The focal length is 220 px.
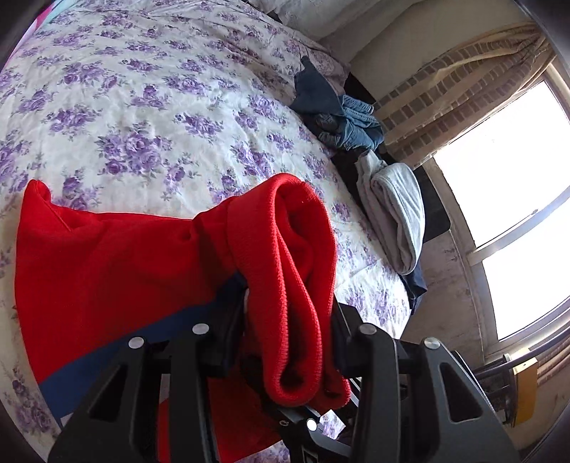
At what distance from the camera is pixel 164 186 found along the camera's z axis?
0.564 feet

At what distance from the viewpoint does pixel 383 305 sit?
13.27 inches

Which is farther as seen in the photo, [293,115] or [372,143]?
[372,143]

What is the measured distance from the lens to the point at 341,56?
658mm

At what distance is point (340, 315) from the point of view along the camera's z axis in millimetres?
90

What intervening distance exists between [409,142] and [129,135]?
2.714 ft

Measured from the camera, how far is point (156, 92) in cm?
20.1

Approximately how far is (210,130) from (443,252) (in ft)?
3.031

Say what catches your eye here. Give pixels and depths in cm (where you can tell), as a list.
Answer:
- grey folded garment (395, 209): 39.5 cm
- window (517, 199)
- patterned curtain (456, 86)
- bed (141, 106): 18.1 cm
- pants (117, 271): 10.9 cm

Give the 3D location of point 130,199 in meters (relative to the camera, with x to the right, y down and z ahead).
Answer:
(-0.125, -0.028, 0.146)

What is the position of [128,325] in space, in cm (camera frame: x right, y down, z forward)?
(-9.5, 5.7, 10.2)

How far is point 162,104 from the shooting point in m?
0.202

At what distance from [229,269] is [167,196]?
0.380ft

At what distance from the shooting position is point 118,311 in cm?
10.2

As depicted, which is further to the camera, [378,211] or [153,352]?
[378,211]

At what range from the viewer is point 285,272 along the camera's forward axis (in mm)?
87

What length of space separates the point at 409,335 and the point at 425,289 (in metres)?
0.578
